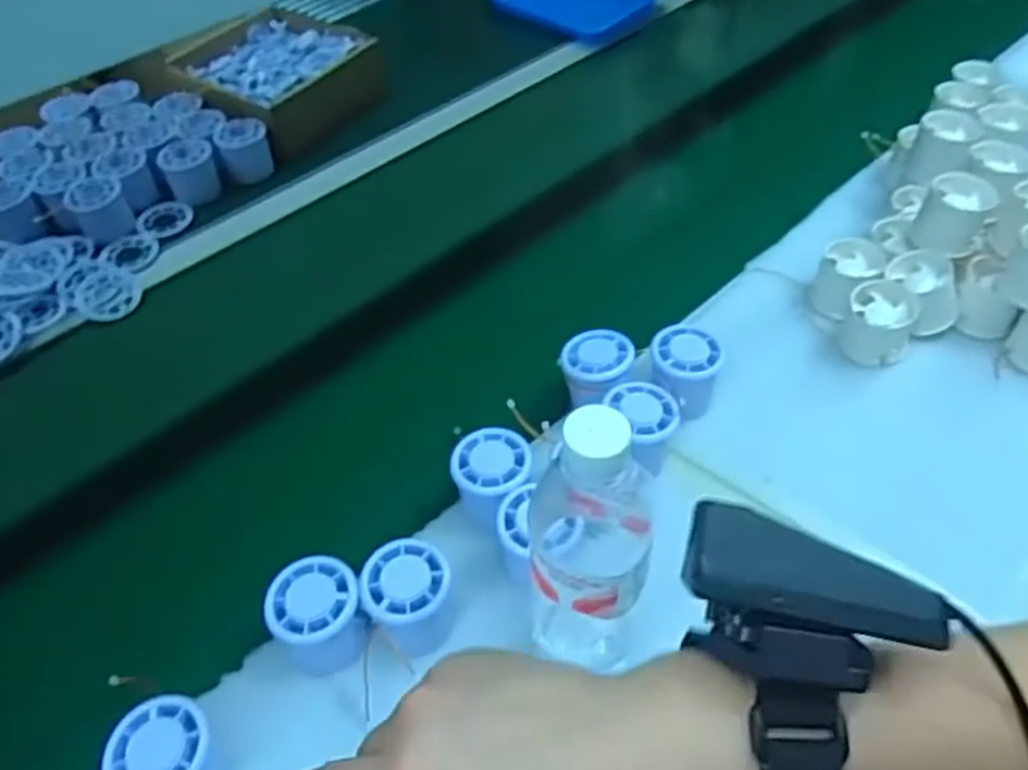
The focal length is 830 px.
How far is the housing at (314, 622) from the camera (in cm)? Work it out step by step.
Edges: (317, 555), (317, 676)
Real size ≈ 7.7 cm
Size in pixels = 676 − 555 = 121 px
Depth = focal length × real size ÷ size in pixels = 830 × 7.7 ÷ 121 = 52.8 cm
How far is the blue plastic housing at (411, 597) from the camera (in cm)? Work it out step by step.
Edges: (411, 537), (411, 658)
Real size ≈ 7.8 cm
Size in pixels = 658 − 537 = 121 px
Depth = focal length × real size ÷ size in pixels = 830 × 7.8 ÷ 121 = 53.5 cm
